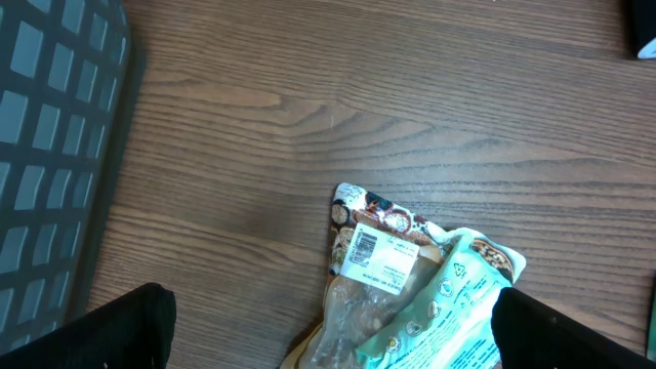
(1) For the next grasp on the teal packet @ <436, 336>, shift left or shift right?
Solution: right
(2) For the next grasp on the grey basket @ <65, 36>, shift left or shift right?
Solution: left
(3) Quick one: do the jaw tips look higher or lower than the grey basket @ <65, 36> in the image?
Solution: lower
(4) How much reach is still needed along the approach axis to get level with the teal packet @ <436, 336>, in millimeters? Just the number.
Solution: 84
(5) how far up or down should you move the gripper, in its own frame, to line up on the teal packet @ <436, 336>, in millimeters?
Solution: 116 down
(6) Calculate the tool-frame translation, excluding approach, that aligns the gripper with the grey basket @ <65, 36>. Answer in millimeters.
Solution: 152 left, 66 up
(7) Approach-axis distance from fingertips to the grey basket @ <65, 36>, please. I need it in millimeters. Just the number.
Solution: 136
